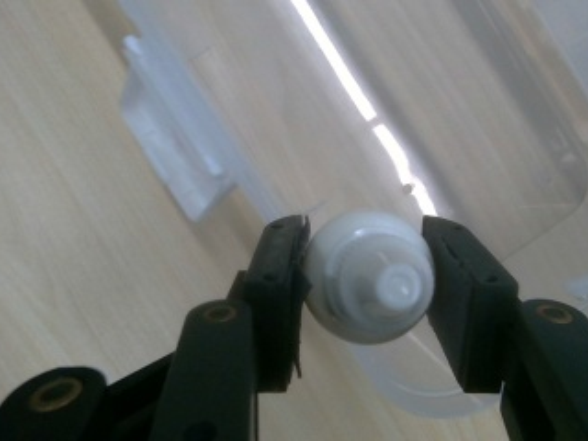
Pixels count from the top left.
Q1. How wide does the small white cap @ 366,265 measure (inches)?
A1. about 1.0 in

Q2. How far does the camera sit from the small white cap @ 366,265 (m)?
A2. about 0.078 m

